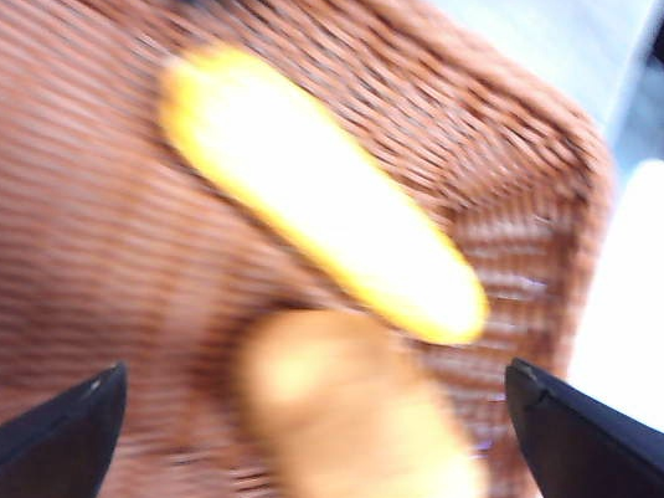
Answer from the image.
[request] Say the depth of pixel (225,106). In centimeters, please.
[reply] 21.4 centimeters.
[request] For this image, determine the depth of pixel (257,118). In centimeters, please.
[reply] 21.8 centimeters.
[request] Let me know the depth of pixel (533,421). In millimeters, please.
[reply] 102 millimeters.
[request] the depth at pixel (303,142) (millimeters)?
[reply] 223 millimeters.
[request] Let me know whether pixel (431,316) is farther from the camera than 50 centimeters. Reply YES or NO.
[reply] NO.
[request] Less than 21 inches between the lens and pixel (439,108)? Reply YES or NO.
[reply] YES.
